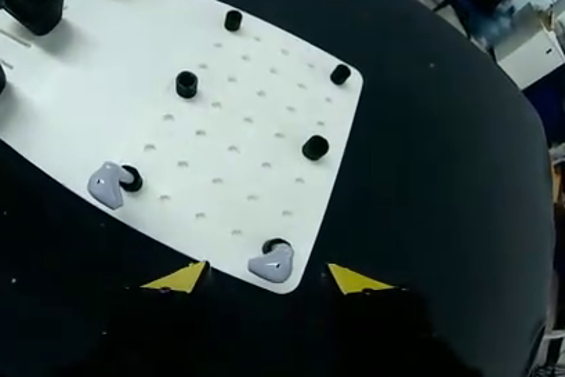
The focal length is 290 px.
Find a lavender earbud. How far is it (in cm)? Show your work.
Position in the image: (274, 260)
Opposite edges: (259, 278), (291, 246)
Span in pixels = √((291 − 259)² + (278 − 246)²) = 45 px
Real span ≈ 1.8 cm
Distance = focal length × real span ÷ span in pixels = 290 × 1.8 ÷ 45 = 11.6 cm
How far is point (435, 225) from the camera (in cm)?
18.5
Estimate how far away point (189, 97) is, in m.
0.158
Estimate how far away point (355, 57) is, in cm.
21.7
